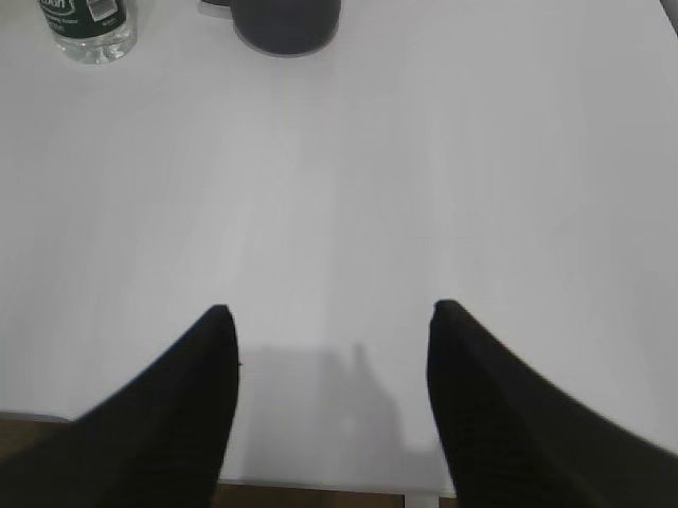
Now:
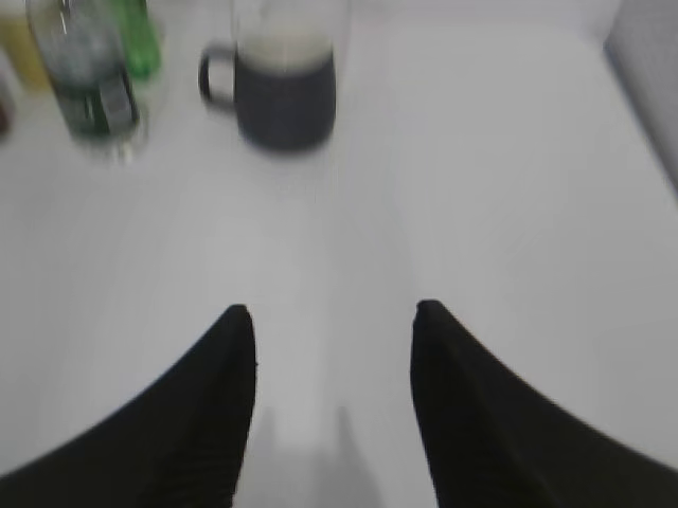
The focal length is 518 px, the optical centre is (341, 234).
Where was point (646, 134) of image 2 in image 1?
out of view
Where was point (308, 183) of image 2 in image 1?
[311, 87]
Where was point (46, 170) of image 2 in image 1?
[29, 71]
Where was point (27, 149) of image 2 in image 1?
[8, 48]
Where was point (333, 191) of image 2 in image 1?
[337, 95]
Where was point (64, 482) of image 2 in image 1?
on the gripper
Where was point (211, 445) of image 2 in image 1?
on the gripper
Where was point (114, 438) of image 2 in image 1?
on the gripper
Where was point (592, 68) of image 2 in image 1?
out of view
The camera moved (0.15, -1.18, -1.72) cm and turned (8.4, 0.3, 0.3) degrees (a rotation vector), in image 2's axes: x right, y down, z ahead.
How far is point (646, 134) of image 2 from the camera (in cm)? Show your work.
Same point in image 1: out of view, so can't triangulate
Estimated depth ≈ 50.2 cm
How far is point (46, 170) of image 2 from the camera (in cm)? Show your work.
Same point in image 1: (29, 71)
Lens distortion: small
With the camera's turn undone = (29, 71) rotated by (-8.4, -0.3, -0.3) degrees = (35, 153)
Parallax in y = 153 - 170 = -17 px
Pixels from centre = 153 - 234 = -81 px
Depth = (focal length × move down - pixels from centre × move ahead) / parallax = (518 × (-1.18) - (-81) × (-1.72)) / (-17) = (-611.24 - 139.32) / (-17) = -750.56 / (-17) = 44.2 cm
